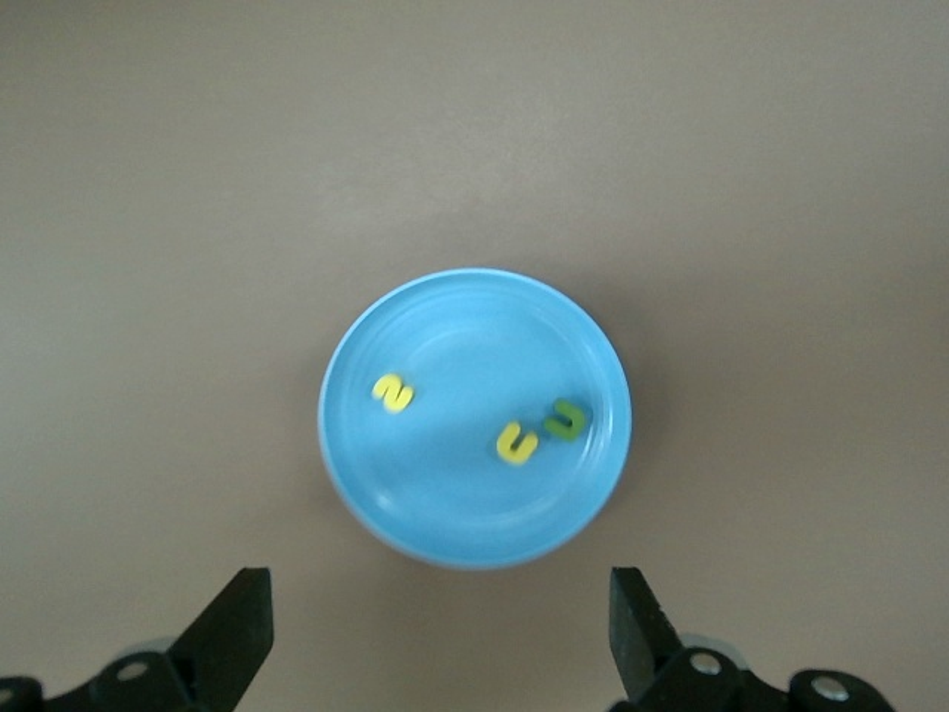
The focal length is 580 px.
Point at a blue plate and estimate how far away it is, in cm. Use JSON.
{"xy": [490, 344], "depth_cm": 37.3}
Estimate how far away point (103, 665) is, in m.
0.425
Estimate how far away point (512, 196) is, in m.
0.363
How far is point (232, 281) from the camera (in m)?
0.372
